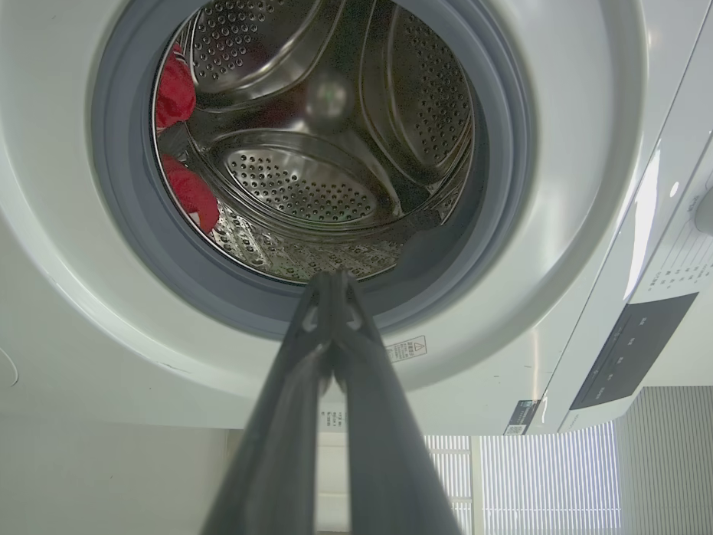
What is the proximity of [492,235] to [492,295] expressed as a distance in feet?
0.21

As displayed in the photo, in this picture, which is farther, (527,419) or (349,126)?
(349,126)

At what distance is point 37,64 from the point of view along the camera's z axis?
0.25 metres

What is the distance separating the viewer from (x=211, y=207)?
1.574ft

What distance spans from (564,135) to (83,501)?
97.0 centimetres

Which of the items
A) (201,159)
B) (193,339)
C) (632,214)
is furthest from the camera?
(201,159)

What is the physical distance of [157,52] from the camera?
0.26 m

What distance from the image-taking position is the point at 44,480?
600 millimetres

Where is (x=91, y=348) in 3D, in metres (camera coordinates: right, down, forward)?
(-0.278, 0.085, 0.381)

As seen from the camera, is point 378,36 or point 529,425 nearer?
point 529,425

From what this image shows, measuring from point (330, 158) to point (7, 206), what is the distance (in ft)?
1.58

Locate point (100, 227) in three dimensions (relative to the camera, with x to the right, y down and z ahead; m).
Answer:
(-0.230, -0.036, 0.326)

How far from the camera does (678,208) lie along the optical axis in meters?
0.30

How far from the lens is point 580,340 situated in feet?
1.24

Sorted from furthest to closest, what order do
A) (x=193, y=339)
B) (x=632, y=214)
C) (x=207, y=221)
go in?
(x=207, y=221) > (x=193, y=339) > (x=632, y=214)

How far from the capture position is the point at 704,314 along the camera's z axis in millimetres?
403

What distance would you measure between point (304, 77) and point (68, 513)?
0.88m

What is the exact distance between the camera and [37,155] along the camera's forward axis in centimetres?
28.7

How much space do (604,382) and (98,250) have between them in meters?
0.54

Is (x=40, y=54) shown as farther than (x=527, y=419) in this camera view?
No

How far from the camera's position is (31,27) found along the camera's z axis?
23.6cm

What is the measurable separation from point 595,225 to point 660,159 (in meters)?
0.06

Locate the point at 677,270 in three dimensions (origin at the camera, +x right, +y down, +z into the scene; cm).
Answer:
(28.8, 0.3, 34.3)
